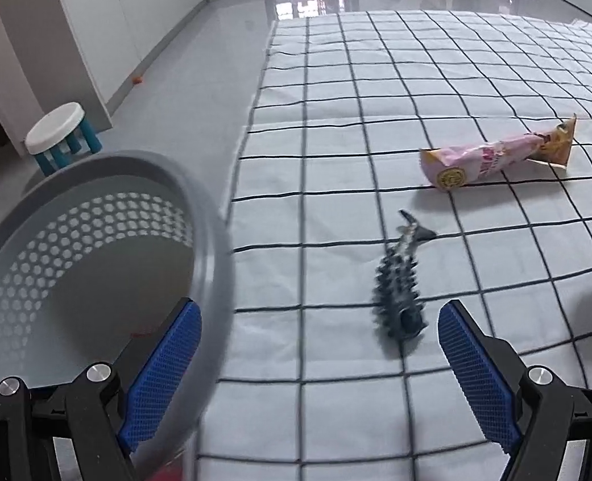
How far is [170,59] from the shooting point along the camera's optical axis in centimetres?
161.6

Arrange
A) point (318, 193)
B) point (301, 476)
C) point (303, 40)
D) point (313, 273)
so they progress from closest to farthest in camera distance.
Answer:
point (301, 476) < point (313, 273) < point (318, 193) < point (303, 40)

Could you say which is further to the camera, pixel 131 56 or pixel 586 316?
pixel 131 56

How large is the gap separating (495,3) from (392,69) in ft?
8.287

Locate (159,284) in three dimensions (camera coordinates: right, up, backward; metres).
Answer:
(-0.141, -0.047, -0.339)

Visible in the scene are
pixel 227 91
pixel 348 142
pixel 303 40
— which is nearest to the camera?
pixel 348 142

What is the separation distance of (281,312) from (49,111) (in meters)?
1.549

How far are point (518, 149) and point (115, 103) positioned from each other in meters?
1.559

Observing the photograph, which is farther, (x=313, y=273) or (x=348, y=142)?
(x=348, y=142)

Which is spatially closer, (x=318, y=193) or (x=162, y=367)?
(x=162, y=367)

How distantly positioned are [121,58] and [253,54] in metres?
0.634

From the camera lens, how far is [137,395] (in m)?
0.071

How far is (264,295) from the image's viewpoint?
0.594ft

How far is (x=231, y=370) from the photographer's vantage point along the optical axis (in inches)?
6.24

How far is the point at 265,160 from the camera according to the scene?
245 mm

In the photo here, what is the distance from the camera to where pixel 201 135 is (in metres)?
1.103

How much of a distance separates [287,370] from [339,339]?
2.9cm

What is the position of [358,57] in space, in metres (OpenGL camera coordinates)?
(0.067, 0.200, -0.340)

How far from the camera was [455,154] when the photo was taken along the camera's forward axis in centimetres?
19.0

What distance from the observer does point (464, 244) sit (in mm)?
182

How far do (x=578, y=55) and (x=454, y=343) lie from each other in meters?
0.509

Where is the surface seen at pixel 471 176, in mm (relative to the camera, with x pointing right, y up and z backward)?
(109, 38, -195)

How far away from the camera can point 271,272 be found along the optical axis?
0.189m
